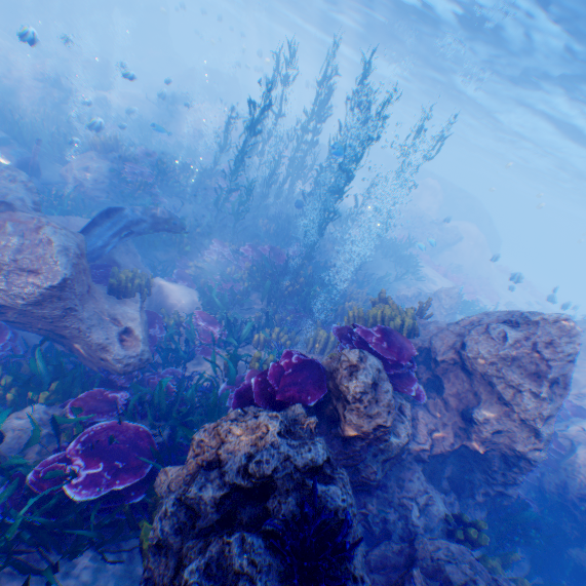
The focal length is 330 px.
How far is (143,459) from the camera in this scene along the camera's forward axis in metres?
4.12

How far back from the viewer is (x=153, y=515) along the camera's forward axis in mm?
3888

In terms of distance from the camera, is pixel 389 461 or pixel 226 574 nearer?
pixel 226 574

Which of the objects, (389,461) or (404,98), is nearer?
(389,461)

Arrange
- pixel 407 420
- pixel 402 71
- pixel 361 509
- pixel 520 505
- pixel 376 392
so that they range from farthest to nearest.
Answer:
pixel 402 71
pixel 520 505
pixel 407 420
pixel 361 509
pixel 376 392

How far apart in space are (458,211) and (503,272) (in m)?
9.55

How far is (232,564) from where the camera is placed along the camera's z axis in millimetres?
2167

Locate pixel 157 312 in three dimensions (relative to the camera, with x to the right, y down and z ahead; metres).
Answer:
(-3.88, 0.57, 9.27)

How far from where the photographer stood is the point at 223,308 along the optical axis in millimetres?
9364

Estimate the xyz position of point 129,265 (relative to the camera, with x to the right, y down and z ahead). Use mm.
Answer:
(-4633, -767, 9220)

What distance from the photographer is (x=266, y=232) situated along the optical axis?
1583 cm

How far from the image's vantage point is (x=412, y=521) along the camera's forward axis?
5175 millimetres

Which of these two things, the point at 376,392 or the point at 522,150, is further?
the point at 522,150

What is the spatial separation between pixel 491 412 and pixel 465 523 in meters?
1.93

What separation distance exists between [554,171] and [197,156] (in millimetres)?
42070

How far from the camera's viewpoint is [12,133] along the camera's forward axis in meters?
12.7

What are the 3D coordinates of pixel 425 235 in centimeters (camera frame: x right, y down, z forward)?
(1119, -481, 2838)

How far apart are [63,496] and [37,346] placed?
386 cm

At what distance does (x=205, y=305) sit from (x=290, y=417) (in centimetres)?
728

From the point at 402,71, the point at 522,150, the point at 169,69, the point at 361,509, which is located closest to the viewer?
the point at 361,509

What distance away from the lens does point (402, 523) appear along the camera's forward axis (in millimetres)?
5158

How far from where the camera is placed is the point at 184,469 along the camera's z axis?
306 cm

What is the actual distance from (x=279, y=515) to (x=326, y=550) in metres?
0.49
